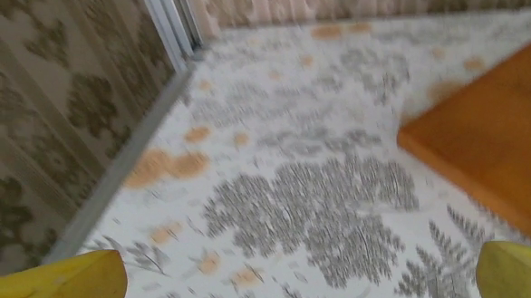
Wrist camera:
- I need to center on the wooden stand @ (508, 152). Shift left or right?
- Right
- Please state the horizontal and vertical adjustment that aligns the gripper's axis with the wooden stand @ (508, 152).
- Right 14.5 cm; down 4.4 cm
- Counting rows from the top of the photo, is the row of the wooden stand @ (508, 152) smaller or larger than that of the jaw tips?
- Smaller
